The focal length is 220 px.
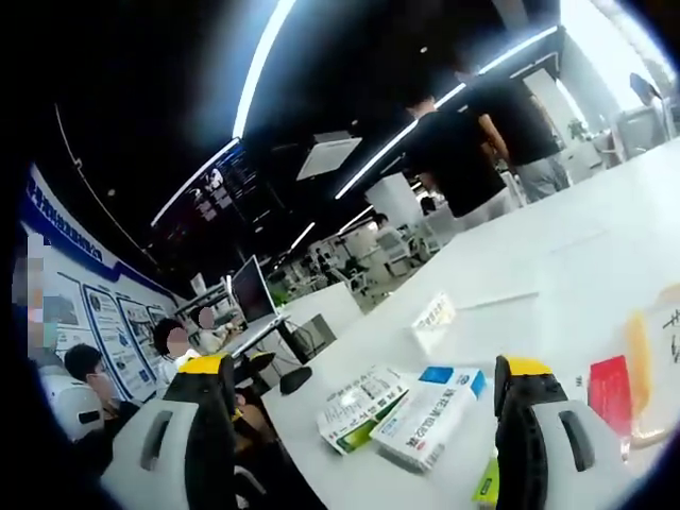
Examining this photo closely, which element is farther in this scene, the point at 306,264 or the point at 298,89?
the point at 306,264

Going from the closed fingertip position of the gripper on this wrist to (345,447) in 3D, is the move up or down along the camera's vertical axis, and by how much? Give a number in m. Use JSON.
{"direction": "down", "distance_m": 0.177}

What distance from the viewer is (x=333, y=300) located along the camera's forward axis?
7.360 feet

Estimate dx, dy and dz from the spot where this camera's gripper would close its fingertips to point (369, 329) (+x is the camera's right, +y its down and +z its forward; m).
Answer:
(0.008, 0.150, 0.500)

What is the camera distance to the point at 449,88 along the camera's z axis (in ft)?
10.043

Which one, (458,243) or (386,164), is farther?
(386,164)

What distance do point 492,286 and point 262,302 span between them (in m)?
0.761

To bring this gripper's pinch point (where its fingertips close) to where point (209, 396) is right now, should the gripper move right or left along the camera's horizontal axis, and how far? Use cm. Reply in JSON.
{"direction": "left", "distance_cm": 6.8}

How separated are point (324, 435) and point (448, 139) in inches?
53.18

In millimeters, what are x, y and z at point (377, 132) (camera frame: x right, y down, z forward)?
(285, -2378, 3753)

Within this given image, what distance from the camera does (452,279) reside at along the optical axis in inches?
24.62

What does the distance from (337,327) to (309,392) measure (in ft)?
5.762

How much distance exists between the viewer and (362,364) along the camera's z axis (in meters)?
0.441

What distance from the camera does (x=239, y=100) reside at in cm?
136.8

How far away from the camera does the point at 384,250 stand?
3.929 metres

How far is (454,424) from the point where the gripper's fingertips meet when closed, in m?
0.142

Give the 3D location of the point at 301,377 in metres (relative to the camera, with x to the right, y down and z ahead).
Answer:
(-0.153, 0.296, 0.490)

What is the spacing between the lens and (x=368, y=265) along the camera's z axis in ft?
13.872

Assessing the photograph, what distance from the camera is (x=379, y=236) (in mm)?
3891

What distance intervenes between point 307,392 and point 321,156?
3.634 metres

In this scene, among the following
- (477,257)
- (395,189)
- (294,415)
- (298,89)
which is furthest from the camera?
(395,189)

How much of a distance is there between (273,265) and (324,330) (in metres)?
3.437

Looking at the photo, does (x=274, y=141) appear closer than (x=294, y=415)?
No

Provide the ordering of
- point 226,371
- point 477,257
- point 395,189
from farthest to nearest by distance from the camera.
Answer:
point 395,189, point 477,257, point 226,371

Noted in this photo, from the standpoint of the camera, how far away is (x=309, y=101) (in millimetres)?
2325

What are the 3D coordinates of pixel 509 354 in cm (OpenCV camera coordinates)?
(19.5, 12.7, 23.2)

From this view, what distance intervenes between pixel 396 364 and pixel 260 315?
0.652 metres
